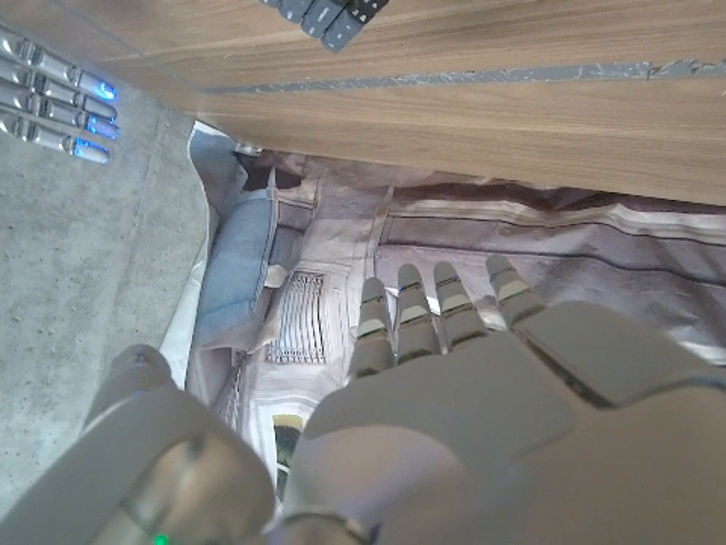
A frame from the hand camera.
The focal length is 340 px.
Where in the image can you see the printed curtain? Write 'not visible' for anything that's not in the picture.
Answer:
(642, 258)
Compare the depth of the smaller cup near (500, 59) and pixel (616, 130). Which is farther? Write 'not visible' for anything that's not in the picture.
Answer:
not visible
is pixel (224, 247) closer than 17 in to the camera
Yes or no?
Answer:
no
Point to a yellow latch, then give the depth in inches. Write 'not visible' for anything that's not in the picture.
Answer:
not visible
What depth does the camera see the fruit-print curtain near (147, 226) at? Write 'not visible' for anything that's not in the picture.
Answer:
not visible
